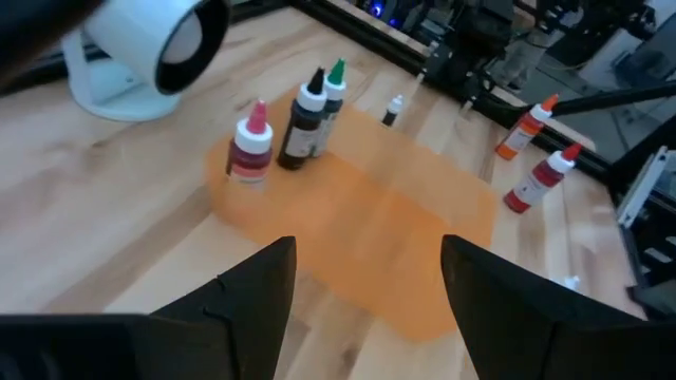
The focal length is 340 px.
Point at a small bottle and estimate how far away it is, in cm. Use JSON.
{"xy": [529, 126], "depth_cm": 54.1}
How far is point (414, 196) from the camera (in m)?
0.425
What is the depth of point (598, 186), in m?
0.648
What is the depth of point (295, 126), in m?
0.343
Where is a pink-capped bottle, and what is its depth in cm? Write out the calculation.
Pixel: (249, 157)
Endpoints: (232, 138), (270, 145)
Apparent size = √((270 - 232)² + (145 - 138)²) = 39 px
Physical size ≈ 2.9 cm
Distance from the camera = focal length · physical size / apparent size = 340 · 2.9 / 39 = 25.3 cm
